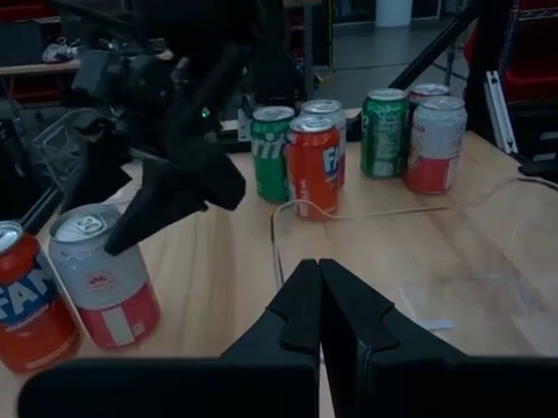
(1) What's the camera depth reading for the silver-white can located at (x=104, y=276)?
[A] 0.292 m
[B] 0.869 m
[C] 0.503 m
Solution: A
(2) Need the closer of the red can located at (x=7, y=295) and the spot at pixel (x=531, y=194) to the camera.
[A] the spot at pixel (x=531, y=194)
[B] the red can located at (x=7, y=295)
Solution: B
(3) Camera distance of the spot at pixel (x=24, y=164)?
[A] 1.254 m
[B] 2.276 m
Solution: B
